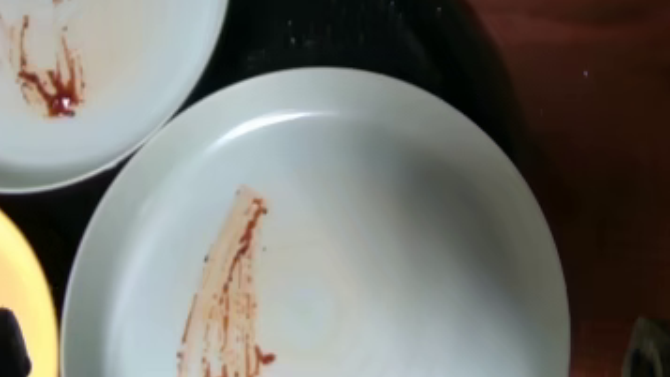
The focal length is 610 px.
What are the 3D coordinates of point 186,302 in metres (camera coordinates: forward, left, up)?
(0.251, 0.061, -0.046)

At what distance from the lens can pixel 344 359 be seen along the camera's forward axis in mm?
236

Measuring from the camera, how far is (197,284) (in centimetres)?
25.3

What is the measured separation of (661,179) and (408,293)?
0.107 meters

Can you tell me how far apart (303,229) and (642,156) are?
0.449ft

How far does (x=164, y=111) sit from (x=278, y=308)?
10.1cm

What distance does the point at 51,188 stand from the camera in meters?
0.260

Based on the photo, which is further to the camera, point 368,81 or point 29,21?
point 29,21

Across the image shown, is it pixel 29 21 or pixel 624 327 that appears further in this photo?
pixel 29 21

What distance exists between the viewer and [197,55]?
0.885 ft

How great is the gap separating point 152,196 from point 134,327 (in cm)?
5.4

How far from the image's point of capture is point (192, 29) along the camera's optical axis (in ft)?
0.910

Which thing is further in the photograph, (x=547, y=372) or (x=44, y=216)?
(x=44, y=216)

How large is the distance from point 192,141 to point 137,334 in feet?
0.270

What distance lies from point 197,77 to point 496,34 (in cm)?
13.1

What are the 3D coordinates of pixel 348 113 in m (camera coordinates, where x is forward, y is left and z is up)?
(0.247, -0.005, 0.031)

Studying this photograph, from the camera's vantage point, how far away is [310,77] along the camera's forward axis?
0.242 m

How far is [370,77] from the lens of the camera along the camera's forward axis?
0.769ft

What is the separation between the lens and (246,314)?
24.6 cm

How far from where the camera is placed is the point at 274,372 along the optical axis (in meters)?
0.239

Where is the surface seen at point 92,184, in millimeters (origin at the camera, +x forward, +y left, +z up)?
(275, 111, 2)
